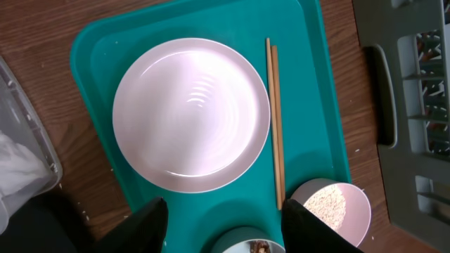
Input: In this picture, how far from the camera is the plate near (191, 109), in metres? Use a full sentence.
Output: The distance between the camera and the plate comes out to 0.287 metres.
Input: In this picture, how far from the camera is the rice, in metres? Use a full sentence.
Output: The distance between the camera and the rice comes out to 0.342 metres.
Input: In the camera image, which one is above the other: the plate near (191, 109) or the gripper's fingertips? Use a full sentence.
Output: In the camera image, the plate near (191, 109) is above the gripper's fingertips.
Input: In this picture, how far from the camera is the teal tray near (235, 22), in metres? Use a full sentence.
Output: The distance between the camera and the teal tray comes out to 0.282 metres.
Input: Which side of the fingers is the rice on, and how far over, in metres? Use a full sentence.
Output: Measured left/right from the fingertips, the rice sits 0.151 metres to the right.
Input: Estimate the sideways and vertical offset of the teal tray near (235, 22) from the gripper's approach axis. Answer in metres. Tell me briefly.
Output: Go 0.012 metres to the right and 0.065 metres up.
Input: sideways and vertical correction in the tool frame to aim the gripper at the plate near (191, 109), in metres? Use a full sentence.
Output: It's 0.043 metres to the left and 0.035 metres down in the gripper's frame.
